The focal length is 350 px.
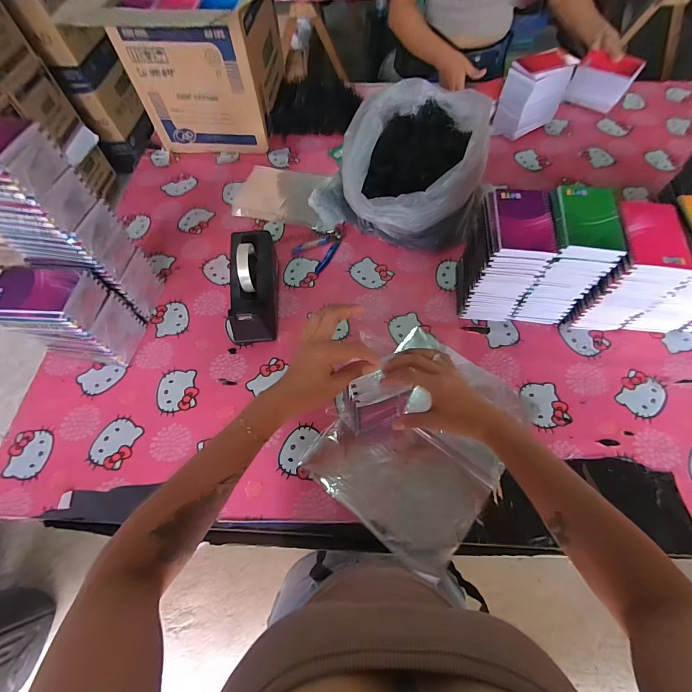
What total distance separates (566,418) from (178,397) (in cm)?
67.3

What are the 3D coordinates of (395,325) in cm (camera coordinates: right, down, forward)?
(9.6, -3.9, 68.2)

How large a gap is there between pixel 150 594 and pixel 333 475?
0.288 m

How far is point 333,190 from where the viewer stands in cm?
80.1

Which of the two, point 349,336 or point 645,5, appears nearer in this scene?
point 349,336

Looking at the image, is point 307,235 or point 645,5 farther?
point 645,5

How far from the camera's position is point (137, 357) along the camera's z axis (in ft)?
2.204

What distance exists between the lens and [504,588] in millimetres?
1303

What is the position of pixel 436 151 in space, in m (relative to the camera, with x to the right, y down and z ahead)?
(0.174, -0.375, 0.676)

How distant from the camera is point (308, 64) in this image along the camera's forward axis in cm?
209.6

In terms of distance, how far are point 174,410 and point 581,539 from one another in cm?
60.5

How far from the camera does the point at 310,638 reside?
245mm

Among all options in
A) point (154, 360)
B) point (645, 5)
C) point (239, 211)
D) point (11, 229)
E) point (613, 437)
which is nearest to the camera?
point (11, 229)

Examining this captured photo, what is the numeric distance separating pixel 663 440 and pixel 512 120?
80.4 centimetres

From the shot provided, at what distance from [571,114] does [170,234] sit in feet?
3.712

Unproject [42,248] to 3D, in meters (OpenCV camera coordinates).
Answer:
(-0.456, -0.146, 0.526)

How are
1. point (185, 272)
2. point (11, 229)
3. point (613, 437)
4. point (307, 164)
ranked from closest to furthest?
point (11, 229) → point (613, 437) → point (185, 272) → point (307, 164)

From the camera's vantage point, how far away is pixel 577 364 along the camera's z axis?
0.634m

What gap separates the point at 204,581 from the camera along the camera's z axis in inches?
49.45

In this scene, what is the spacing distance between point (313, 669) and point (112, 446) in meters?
0.522

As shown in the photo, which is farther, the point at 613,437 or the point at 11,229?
the point at 613,437

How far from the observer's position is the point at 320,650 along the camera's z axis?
0.780 feet

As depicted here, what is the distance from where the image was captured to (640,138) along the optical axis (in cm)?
92.1
